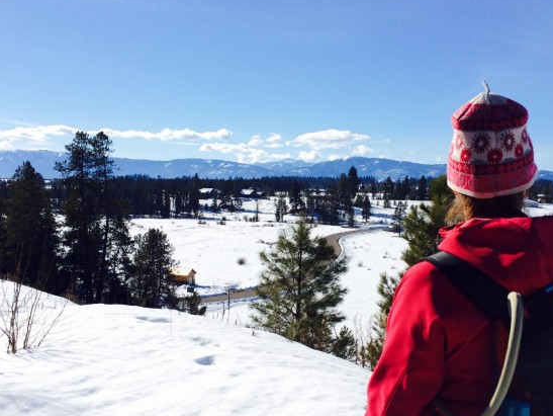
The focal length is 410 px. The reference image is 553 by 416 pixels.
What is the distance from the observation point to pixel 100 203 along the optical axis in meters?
23.6

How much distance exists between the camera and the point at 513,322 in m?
1.05

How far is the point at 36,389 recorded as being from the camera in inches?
146

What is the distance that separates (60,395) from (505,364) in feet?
12.4

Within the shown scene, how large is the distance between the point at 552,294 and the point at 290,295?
55.2 feet

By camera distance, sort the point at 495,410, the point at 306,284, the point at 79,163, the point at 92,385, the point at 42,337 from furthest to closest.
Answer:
the point at 79,163 > the point at 306,284 > the point at 42,337 > the point at 92,385 > the point at 495,410

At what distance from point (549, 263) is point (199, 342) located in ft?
16.3

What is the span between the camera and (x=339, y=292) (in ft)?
59.0

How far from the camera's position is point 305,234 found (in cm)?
1780

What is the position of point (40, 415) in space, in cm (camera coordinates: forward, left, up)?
(325, 179, -160)

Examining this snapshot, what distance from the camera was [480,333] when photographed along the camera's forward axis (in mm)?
1162

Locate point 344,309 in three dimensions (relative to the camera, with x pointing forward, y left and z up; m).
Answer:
(27.40, -4.68, -6.96)

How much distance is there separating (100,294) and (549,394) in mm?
24800

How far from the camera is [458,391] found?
1.22 metres

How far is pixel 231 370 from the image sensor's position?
4.40m

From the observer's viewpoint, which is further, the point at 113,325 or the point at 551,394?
the point at 113,325

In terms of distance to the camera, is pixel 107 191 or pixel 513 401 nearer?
pixel 513 401

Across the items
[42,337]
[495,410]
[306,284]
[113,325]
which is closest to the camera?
[495,410]

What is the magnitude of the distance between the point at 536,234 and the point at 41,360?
15.8 ft

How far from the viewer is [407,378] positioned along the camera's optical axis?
1.21 metres

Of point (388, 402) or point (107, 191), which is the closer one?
point (388, 402)

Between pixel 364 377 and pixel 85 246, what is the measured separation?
70.9 ft

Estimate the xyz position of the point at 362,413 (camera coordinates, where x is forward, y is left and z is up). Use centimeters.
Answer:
(352, -77, -183)
